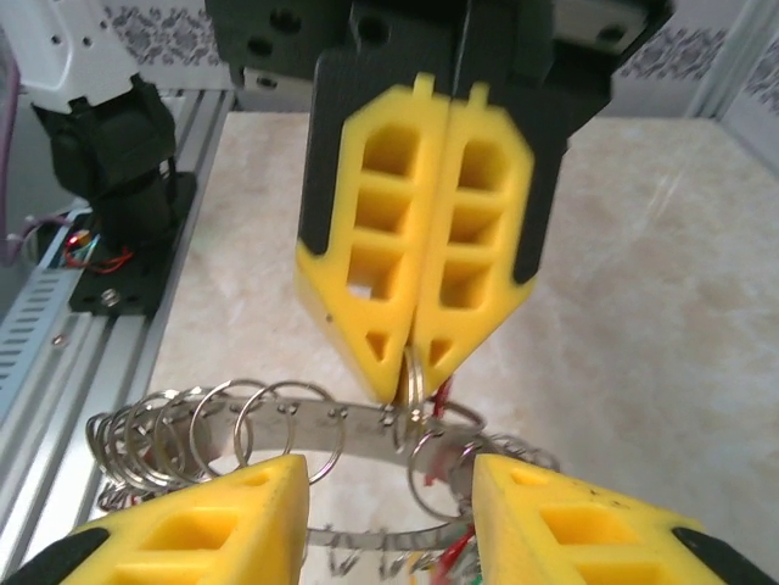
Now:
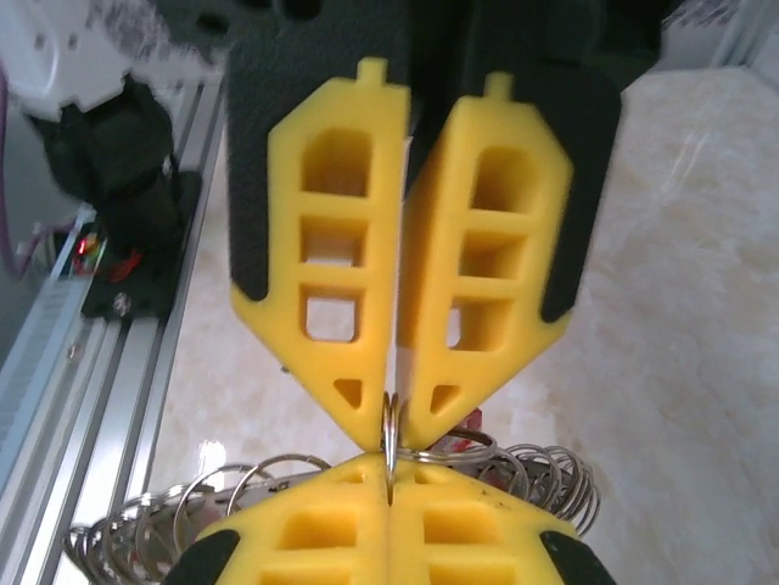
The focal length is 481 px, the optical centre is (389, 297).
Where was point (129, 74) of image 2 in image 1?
[137, 75]
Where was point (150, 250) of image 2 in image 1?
[142, 247]
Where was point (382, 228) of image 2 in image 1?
moved
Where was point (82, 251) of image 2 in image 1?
[73, 244]
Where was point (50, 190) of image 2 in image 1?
[46, 182]
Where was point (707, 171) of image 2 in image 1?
[675, 212]
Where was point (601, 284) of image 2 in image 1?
[571, 310]
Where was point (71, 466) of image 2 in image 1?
[48, 450]
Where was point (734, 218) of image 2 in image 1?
[696, 258]
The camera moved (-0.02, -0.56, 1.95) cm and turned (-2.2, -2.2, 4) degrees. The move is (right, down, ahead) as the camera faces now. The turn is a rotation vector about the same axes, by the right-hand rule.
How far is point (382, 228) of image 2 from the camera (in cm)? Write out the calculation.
In image 1: it moved, so can't triangulate
Depth by eye ≈ 7.4 cm
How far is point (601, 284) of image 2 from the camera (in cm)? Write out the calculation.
In image 1: (571, 310)
Lens distortion: small
Without the rotation = (571, 310) rotated by (2.2, 2.2, -4) degrees = (592, 278)
Parallax in x = 592 − 601 = -9 px, too small to triangulate
Depth by eye ≈ 40.6 cm
